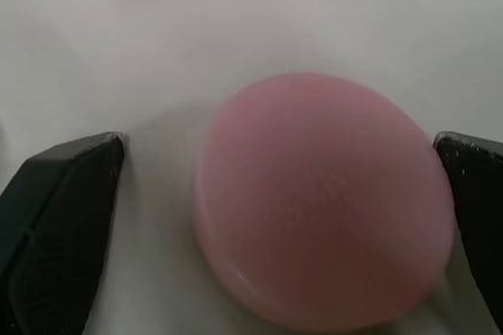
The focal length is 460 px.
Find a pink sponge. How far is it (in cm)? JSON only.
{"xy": [321, 199], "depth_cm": 8.6}
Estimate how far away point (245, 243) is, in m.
0.082
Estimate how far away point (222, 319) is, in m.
0.088
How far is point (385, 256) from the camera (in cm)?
8.0
